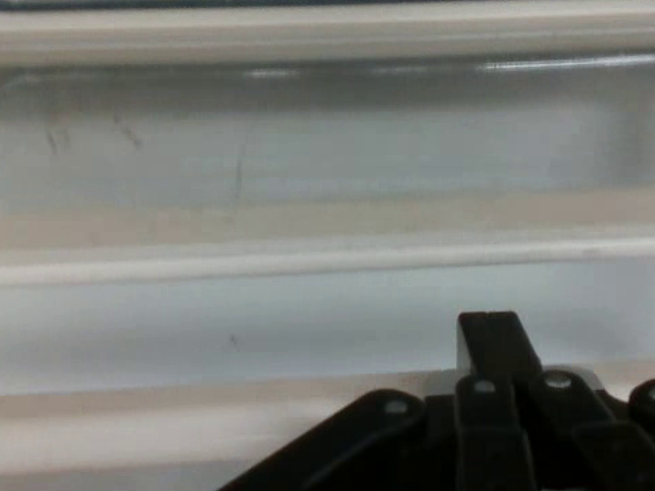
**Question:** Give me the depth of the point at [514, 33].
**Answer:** 46.8 centimeters

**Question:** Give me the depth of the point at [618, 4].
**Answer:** 46.1 centimeters

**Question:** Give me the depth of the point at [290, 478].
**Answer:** 12.2 centimeters

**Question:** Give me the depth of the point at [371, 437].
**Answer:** 13.2 centimeters

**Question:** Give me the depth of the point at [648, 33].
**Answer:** 46.7 centimeters

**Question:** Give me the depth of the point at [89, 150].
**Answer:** 45.2 centimeters

